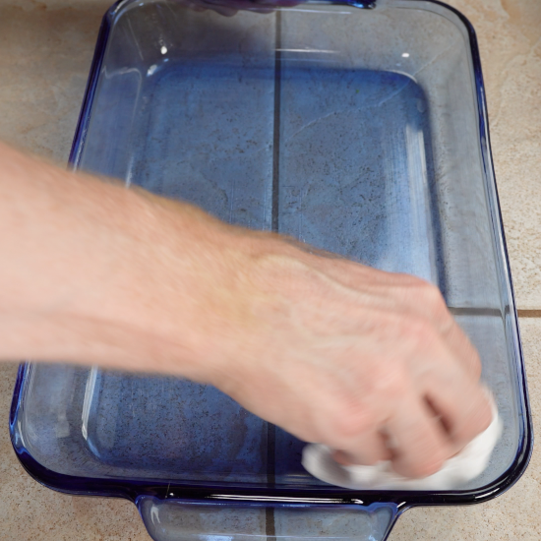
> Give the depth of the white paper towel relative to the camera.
Approx. 49.0 cm.
